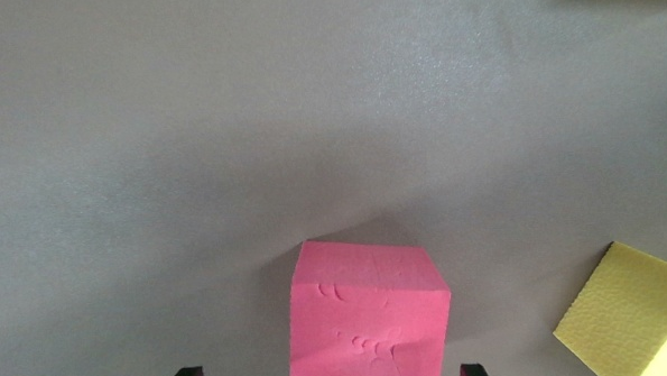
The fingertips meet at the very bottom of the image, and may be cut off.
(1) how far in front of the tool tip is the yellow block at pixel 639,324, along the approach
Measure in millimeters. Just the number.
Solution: 27
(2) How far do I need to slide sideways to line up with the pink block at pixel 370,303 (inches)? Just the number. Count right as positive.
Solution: 0.6
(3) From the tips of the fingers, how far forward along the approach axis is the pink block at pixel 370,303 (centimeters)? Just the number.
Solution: 0.7
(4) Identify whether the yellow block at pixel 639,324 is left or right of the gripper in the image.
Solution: right
